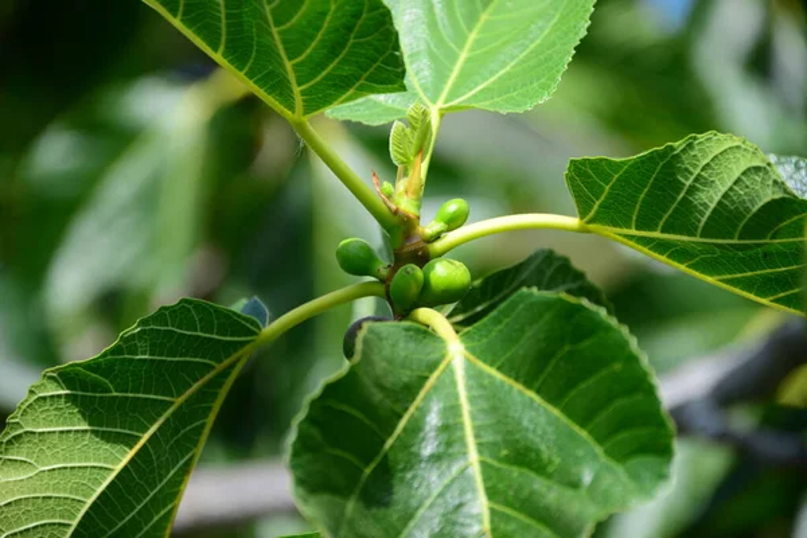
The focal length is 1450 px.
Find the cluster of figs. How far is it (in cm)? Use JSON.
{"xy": [413, 275], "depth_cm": 35.2}
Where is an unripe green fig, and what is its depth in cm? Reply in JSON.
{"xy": [444, 283], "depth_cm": 35.2}
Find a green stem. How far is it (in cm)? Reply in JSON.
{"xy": [505, 226], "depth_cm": 36.5}
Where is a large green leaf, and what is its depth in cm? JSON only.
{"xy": [525, 277], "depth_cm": 41.4}
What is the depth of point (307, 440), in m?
0.312
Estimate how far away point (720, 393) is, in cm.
61.8
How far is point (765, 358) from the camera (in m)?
0.620
